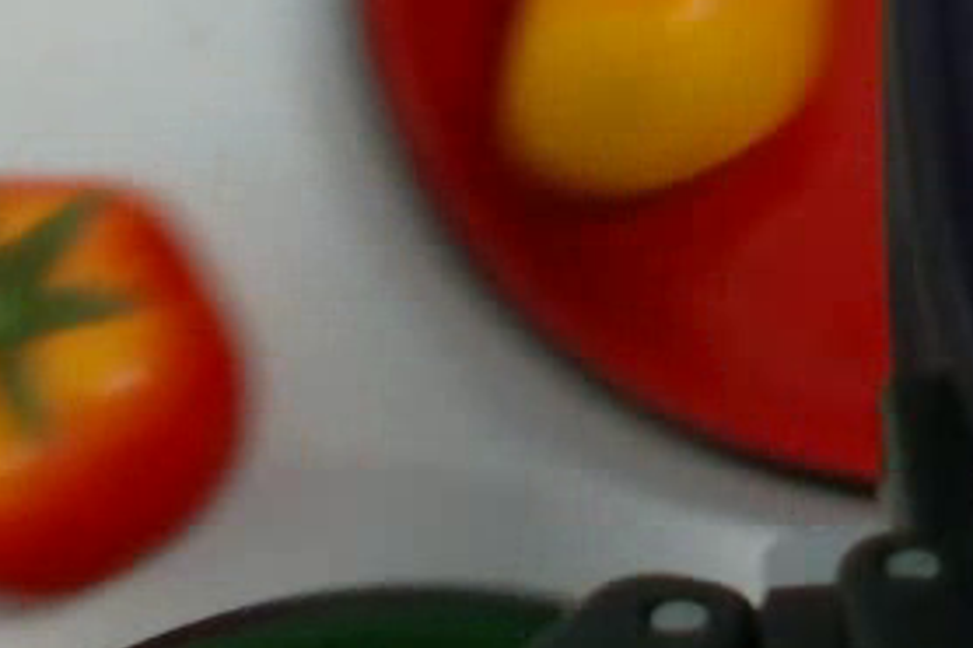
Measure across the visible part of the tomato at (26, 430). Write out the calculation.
True size ≈ 7.9 cm
Edge pixels: (26, 180), (26, 597)
Size in the image = 597 - 180 = 417 px
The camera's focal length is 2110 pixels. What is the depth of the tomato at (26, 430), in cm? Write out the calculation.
Distance = focal length × true size / size in the image = 2110 × 7.9 / 417 = 40.0 cm
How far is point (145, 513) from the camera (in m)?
0.381
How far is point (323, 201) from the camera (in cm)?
42.8
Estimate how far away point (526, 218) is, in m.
0.413
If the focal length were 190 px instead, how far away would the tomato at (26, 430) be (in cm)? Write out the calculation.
Distance = focal length × true size / size in the image = 190 × 7.9 / 417 = 3.6 cm
